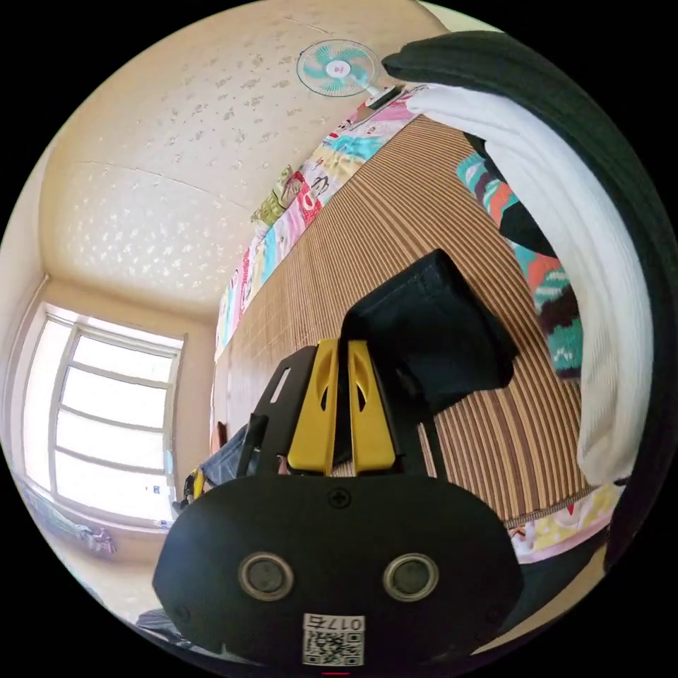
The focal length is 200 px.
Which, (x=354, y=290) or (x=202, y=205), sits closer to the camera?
(x=354, y=290)

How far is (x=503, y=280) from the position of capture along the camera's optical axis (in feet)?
0.573

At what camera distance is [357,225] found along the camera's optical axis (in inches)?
15.60

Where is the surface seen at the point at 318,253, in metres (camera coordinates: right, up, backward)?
(-0.046, 0.241, -0.490)

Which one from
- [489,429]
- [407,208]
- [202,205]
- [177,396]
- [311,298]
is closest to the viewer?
[489,429]

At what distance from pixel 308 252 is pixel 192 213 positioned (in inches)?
45.37

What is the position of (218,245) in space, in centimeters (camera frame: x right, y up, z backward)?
(-88.3, 74.4, -121.6)

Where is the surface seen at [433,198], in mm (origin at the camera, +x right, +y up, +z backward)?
(170, 256, -263)

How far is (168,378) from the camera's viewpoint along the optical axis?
4.903 feet

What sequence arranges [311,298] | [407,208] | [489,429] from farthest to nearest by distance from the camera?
[311,298]
[407,208]
[489,429]

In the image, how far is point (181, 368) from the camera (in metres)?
1.489

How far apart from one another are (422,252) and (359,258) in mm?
136

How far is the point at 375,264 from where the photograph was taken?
1.088 feet

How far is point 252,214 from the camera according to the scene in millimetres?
1095

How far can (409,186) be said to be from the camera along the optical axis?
0.306m

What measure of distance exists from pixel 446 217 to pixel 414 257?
88mm

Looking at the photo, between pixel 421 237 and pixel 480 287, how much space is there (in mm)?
132

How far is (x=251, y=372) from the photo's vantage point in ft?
2.149

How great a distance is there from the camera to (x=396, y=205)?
324 millimetres

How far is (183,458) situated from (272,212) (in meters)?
1.914

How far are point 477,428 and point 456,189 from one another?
0.356m

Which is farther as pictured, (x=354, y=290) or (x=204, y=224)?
(x=204, y=224)

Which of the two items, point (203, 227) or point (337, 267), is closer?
point (337, 267)
